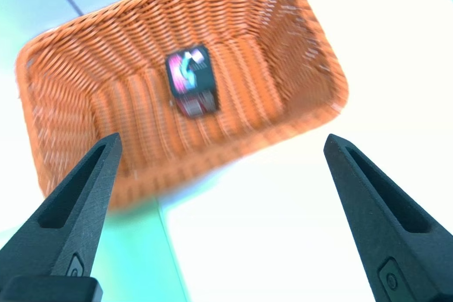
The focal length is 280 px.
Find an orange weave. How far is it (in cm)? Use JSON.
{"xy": [92, 73], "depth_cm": 35.6}
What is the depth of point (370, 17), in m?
0.351
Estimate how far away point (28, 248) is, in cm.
6.6
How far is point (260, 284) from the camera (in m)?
0.303
